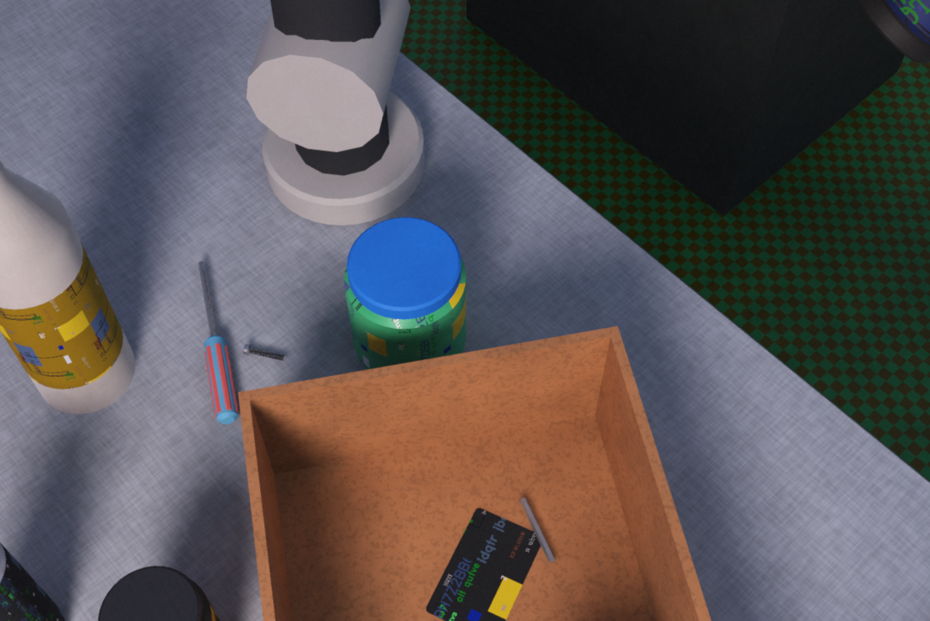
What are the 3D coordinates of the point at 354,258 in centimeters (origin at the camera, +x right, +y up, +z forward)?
(-8.0, 3.8, 85.1)

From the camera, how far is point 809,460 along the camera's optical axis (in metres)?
0.88

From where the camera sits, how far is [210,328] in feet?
3.06

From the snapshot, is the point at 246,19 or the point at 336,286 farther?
the point at 246,19

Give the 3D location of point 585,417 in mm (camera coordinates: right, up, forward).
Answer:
(92, -81, 900)

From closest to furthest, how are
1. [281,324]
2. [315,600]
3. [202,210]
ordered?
[315,600], [281,324], [202,210]

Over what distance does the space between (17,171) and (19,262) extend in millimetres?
322

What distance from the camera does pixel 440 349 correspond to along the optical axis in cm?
88.3

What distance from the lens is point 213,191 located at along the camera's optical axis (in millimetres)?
1022

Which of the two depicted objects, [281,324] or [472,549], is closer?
[472,549]

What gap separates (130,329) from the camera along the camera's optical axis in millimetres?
947

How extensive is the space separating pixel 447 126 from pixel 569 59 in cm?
109.5

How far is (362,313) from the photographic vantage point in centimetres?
84.8

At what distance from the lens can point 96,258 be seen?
0.98 meters

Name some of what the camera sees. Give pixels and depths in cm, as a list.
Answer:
- bolt (262,353): 92.7 cm
- screwdriver (218,364): 91.0 cm

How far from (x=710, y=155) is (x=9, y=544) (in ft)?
4.57

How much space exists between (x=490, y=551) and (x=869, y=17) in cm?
44.6

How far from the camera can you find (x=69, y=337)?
2.697 ft
